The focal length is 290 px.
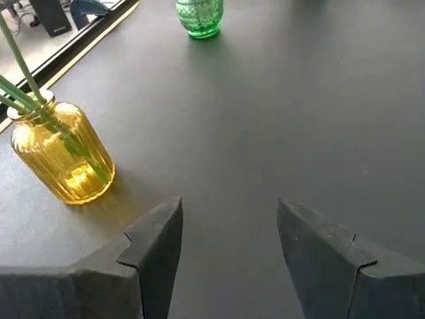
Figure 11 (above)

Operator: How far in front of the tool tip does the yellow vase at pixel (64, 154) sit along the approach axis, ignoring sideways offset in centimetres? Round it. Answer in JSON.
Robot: {"result_cm": 13}
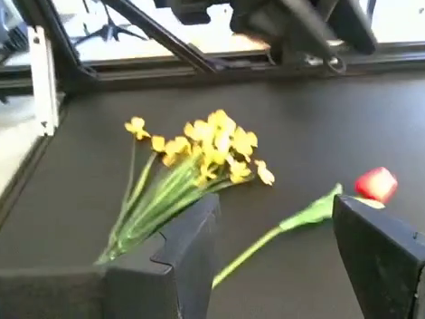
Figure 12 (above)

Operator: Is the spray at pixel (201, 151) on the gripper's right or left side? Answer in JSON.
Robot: {"result": "left"}
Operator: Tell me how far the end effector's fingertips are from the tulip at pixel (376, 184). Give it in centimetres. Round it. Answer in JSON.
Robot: {"result_cm": 22}
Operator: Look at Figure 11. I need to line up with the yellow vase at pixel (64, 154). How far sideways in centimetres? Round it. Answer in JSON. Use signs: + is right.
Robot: {"right_cm": -13}
